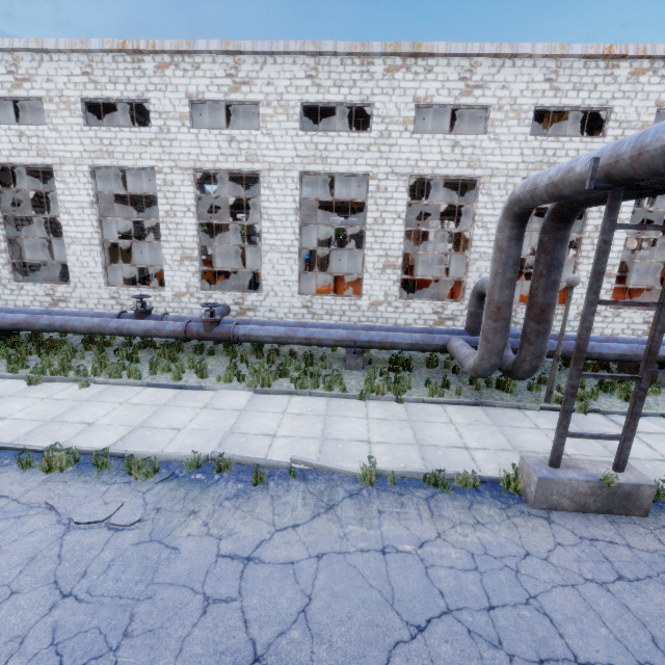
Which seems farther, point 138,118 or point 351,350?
point 138,118

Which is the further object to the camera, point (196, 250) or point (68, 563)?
point (196, 250)

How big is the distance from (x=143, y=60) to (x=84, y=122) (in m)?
3.56

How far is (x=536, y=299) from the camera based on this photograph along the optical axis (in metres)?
7.49

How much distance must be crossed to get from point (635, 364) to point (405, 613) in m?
12.3

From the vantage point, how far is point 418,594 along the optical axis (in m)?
3.88

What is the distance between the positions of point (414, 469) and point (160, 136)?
15.6 m

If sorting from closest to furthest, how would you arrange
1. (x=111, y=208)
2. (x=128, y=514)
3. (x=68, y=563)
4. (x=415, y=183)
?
(x=68, y=563) → (x=128, y=514) → (x=111, y=208) → (x=415, y=183)

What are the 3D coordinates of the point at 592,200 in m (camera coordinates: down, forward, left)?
(-2.36, 5.92, -4.63)

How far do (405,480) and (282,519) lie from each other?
2.23 meters

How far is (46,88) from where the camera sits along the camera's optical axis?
13.5 m

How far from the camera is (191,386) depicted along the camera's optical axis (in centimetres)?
901

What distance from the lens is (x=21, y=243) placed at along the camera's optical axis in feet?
55.0

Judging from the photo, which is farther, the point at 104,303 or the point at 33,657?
the point at 104,303

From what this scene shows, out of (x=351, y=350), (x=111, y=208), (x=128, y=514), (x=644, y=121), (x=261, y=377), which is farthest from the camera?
(x=111, y=208)

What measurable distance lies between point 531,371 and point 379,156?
399 inches

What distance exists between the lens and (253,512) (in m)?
4.98

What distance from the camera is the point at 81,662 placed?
3.14 metres

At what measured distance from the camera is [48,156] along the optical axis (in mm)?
14148

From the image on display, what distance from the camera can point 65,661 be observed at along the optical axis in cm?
315

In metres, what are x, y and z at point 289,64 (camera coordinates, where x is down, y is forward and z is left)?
(-10.33, 12.84, 1.66)

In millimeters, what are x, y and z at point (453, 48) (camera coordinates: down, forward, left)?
(-10417, 12188, -4437)

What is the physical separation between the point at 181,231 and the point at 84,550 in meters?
13.1
